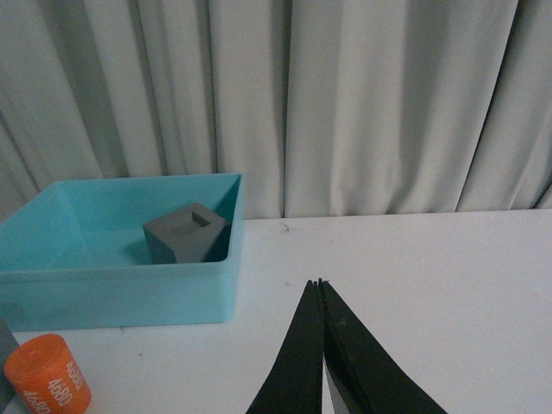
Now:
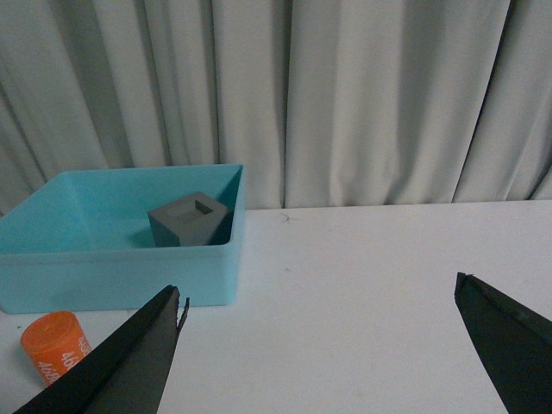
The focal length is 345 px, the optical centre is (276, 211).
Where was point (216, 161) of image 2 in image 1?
[213, 170]
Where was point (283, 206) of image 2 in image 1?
[282, 216]
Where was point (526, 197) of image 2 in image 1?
[532, 206]
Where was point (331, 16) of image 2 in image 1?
[332, 22]
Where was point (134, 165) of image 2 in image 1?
[129, 173]
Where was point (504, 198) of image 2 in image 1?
[509, 207]
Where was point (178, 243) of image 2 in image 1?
[174, 258]
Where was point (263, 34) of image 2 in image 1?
[261, 40]
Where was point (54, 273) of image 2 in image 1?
[44, 291]
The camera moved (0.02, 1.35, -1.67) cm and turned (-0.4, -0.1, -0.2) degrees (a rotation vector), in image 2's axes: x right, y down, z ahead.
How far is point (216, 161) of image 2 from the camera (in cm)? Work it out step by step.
Same point in image 1: (213, 170)
Lens distortion: small
Corrected for the turn = (213, 170) rotated by (0.4, 0.1, 0.2) degrees = (214, 167)
Disparity in y = 167 - 161 = 6 px, too small to triangulate
Estimated depth ~ 60.1 cm
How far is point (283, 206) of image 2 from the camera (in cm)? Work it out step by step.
Same point in image 1: (282, 216)
Lens distortion: small
Corrected for the turn = (282, 216) rotated by (0.4, 0.1, 0.2) degrees = (283, 214)
Disparity in y = 214 - 206 = 8 px, too small to triangulate
Estimated depth ~ 65.9 cm
